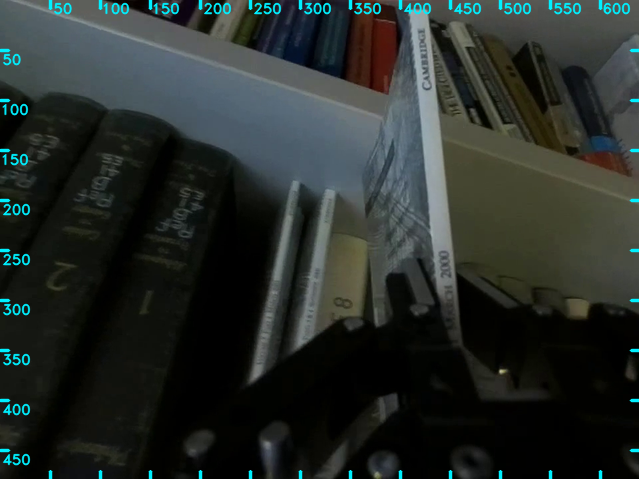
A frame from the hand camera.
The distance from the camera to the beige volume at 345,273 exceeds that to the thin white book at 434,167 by 0.236 metres.
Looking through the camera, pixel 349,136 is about 0.304 metres away.
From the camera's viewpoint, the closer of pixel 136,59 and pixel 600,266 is pixel 136,59.
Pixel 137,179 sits 0.300 metres from the camera.
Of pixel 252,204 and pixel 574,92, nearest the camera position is pixel 252,204.
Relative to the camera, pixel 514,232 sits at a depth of 0.357 metres.
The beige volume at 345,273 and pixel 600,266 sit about 0.217 metres from each other.
